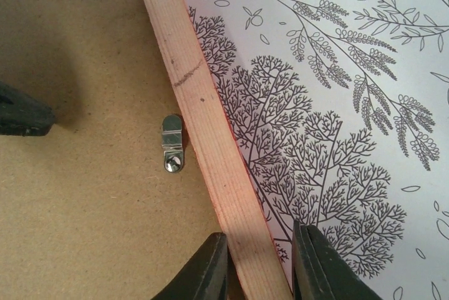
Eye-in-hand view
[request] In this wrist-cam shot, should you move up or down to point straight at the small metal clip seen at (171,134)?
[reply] Up
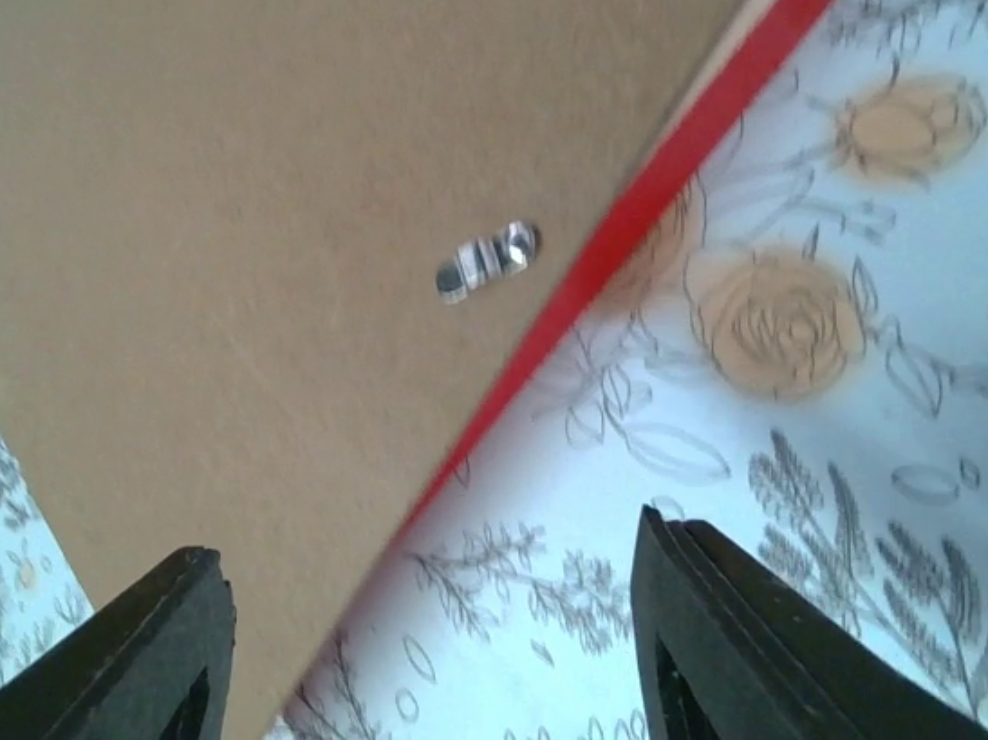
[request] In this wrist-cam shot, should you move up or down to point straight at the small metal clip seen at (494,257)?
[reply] Up
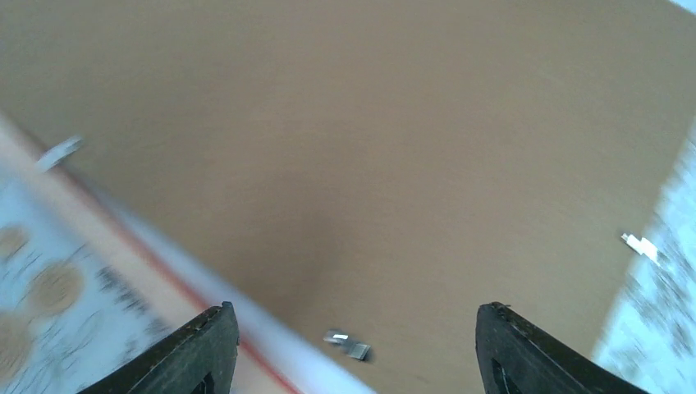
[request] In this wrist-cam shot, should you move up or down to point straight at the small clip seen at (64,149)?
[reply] Up
